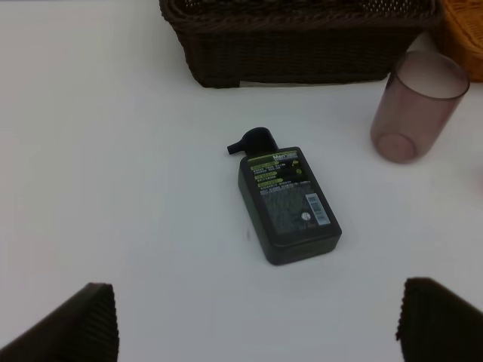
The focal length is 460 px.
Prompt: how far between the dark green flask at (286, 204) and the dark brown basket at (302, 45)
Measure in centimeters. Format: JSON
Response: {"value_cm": 18.8}

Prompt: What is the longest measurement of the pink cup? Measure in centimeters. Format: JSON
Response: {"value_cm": 11.3}

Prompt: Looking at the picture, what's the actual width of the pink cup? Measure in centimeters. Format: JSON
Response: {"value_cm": 6.5}

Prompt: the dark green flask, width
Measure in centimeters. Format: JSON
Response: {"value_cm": 6.7}

